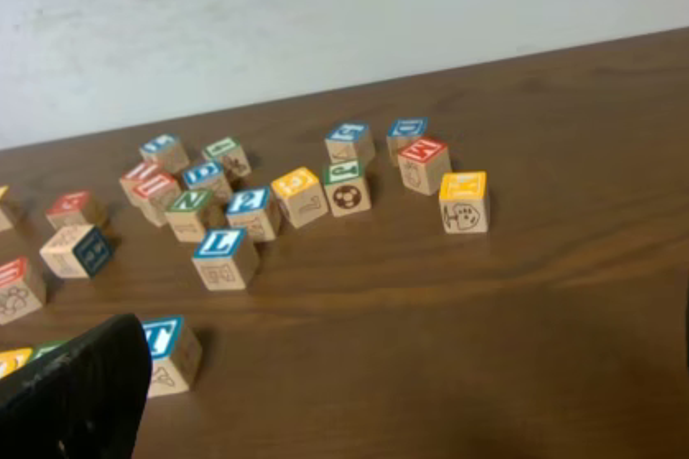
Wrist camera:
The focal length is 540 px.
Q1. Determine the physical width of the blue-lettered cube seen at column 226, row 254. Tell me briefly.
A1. Looks like 4.2 centimeters.

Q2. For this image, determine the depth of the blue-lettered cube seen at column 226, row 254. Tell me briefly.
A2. Approximately 35.0 centimeters.

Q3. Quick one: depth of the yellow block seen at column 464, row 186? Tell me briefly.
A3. About 36.3 centimeters from the camera.

